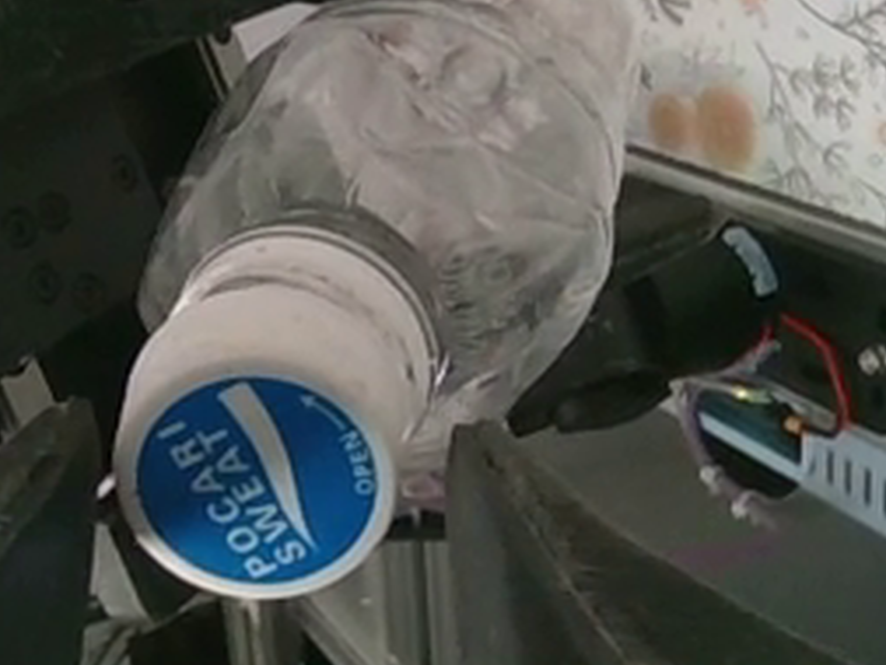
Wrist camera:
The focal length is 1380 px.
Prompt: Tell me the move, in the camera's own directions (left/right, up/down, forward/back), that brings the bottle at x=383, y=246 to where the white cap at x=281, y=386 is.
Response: Left by 1.2 cm, down by 1.4 cm, back by 3.0 cm.

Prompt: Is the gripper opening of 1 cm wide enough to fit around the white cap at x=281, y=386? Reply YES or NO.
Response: NO.

